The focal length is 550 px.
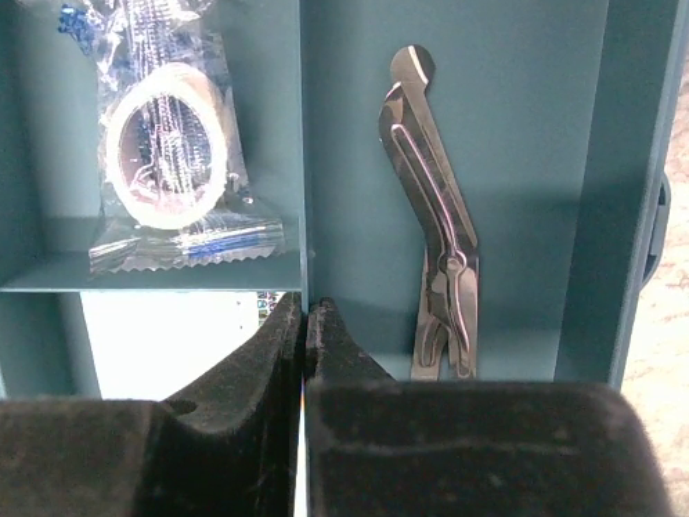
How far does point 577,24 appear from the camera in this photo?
13.3 centimetres

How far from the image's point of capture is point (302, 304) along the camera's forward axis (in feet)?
0.435

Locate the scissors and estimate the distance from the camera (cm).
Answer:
(432, 232), 14.9 cm

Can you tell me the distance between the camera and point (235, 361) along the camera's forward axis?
0.097 meters

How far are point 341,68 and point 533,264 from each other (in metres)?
0.076

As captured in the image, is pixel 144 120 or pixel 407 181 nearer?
pixel 144 120

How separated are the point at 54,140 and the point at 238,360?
0.083m

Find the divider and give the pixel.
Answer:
(300, 122)

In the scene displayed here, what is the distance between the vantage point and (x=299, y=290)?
5.34 inches

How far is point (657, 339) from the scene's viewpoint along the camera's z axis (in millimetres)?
306

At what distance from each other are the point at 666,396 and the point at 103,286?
318mm

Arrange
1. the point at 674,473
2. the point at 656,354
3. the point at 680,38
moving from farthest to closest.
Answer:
the point at 674,473
the point at 656,354
the point at 680,38

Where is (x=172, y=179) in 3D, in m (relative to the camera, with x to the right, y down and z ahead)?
(-0.039, -0.018, 0.122)

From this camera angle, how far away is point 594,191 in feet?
0.470

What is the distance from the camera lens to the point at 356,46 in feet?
0.441

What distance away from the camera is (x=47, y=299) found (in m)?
0.144

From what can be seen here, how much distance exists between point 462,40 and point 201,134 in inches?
2.70

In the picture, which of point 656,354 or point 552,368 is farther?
point 656,354

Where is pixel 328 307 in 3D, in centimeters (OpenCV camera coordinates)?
(-0.4, 1.2, 13.5)
